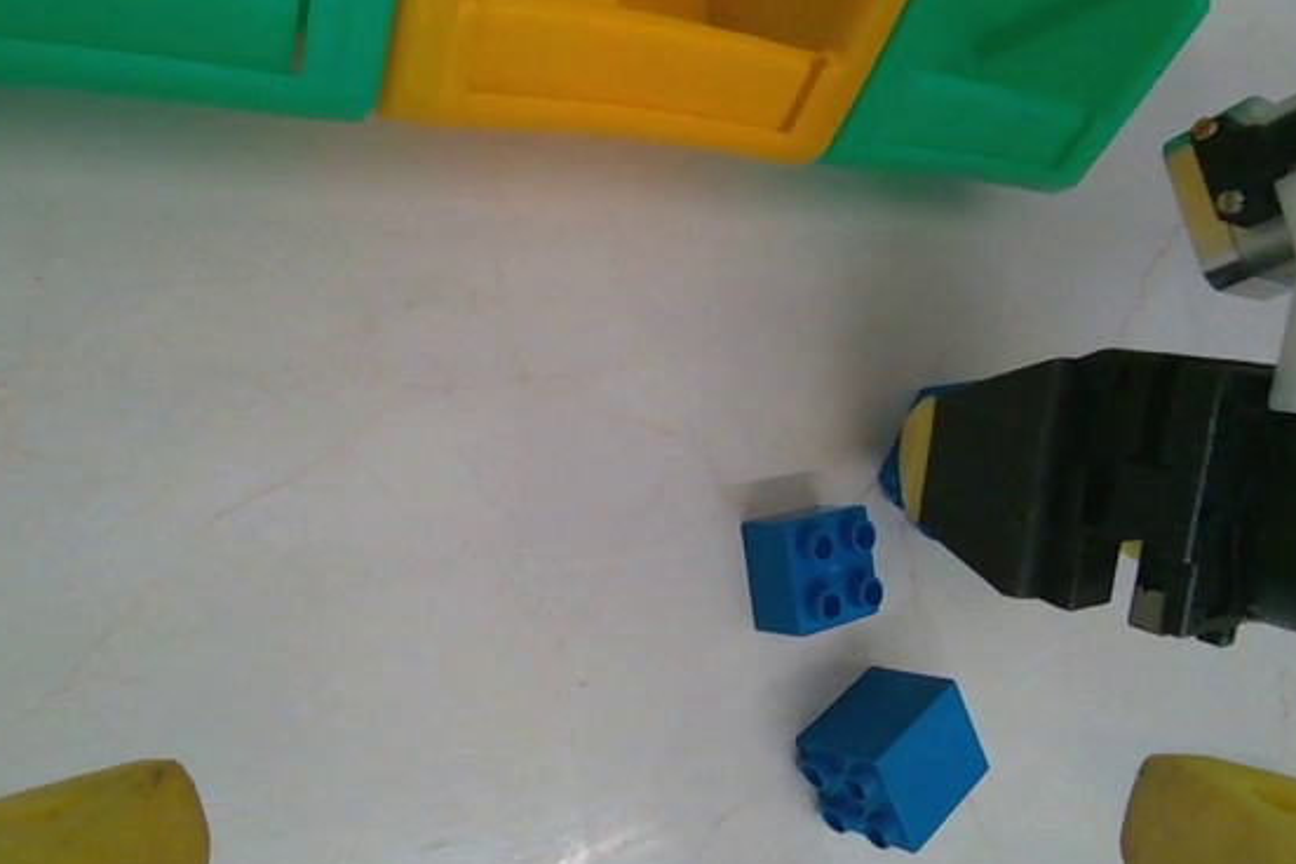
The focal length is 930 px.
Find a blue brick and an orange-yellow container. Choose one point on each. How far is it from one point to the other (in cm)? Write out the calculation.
Blue brick: at (893, 757), depth ≈ 25.0 cm
Orange-yellow container: at (783, 31), depth ≈ 24.0 cm
Gap in the image plane ≈ 19.5 cm
Depth gap = 25.0 - 24.0 = 1.0 cm
Straight-line distance = sqrt(gap in the image plane^2 + depth gap^2) = sqrt(19.5^2 + 1.0^2) = 19.5 cm
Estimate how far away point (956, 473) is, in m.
0.242
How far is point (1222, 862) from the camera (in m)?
0.079
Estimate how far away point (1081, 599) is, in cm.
22.4
